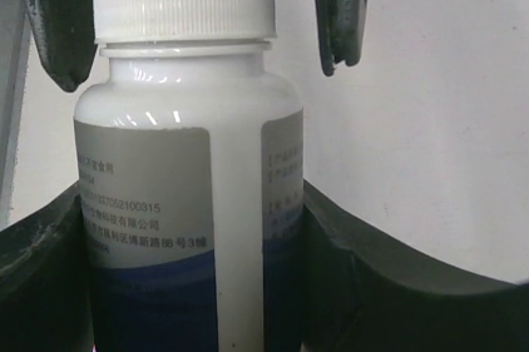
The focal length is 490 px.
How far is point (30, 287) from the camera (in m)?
0.079
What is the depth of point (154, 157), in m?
0.093
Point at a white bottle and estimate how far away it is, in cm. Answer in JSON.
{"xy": [189, 138], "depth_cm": 9.1}
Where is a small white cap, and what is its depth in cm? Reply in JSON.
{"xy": [169, 8], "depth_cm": 9.0}
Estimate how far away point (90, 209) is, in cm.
10.5
